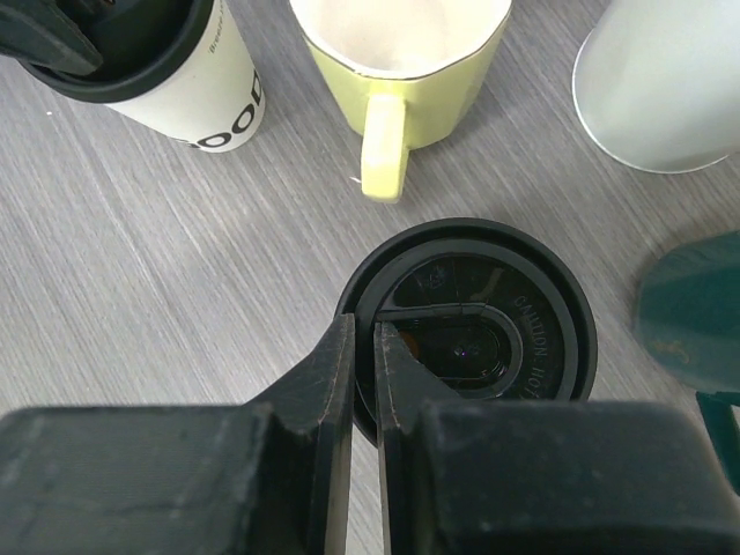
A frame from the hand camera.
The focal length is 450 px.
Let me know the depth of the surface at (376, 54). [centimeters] 25.7
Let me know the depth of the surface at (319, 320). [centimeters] 27.0
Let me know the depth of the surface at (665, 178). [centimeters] 25.6
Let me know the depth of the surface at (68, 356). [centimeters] 28.5
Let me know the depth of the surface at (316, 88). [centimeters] 28.0
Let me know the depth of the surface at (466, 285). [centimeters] 14.8
